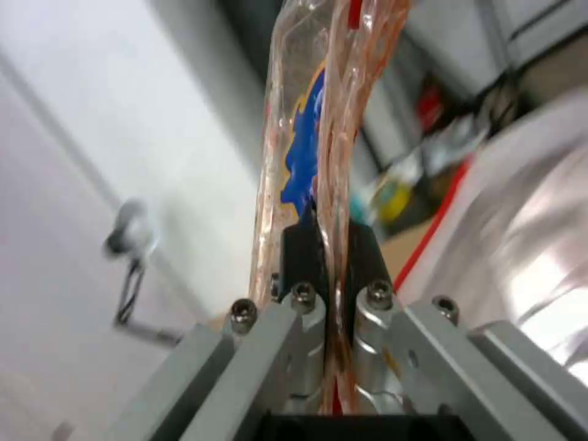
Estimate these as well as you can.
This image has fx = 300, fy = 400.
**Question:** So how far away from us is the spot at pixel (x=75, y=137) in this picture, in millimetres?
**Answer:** 880 mm.

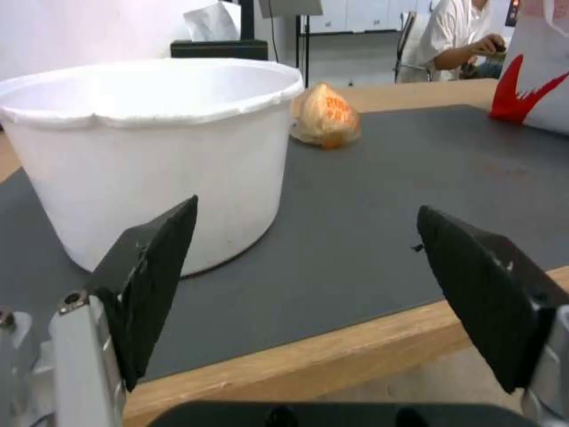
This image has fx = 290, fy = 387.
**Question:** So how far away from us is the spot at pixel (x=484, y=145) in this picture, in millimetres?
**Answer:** 419 mm.

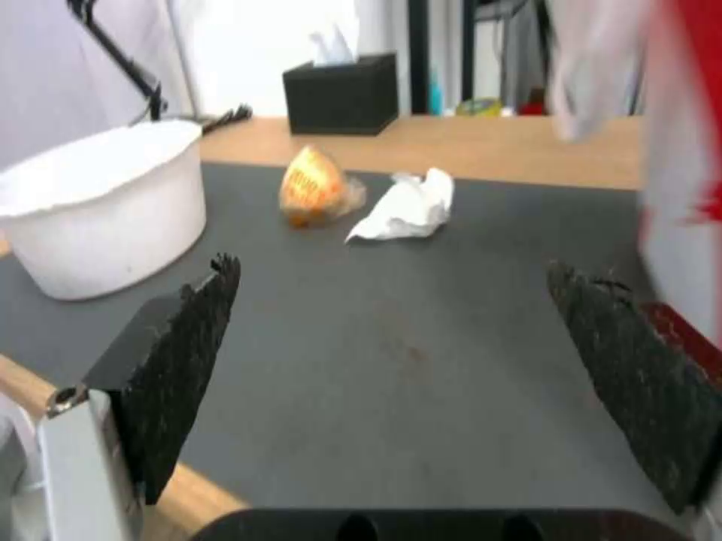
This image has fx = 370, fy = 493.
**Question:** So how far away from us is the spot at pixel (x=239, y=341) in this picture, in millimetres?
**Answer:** 306 mm.

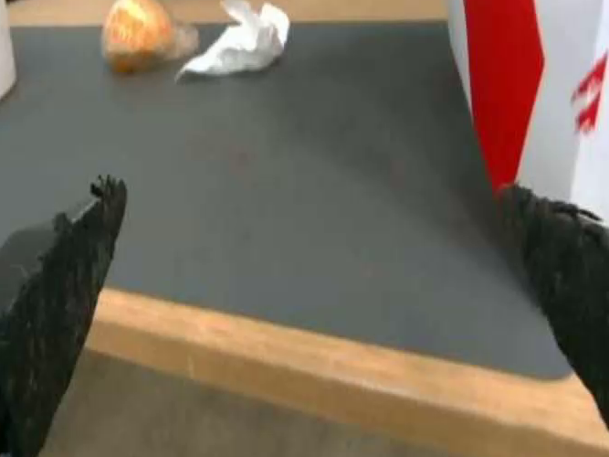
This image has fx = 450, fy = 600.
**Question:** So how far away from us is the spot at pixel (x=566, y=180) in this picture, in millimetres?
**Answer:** 200 mm.

